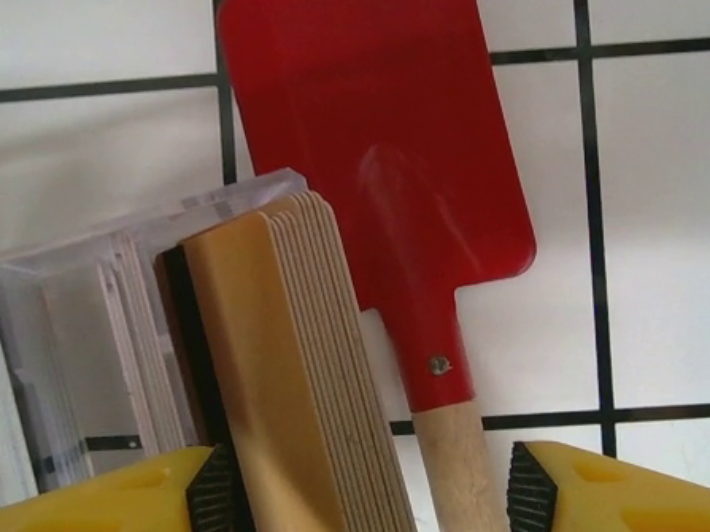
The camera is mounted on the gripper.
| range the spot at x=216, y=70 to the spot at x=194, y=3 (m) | 0.020 |
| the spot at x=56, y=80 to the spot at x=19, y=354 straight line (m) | 0.087 |
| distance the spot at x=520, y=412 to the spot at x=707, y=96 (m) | 0.101 |
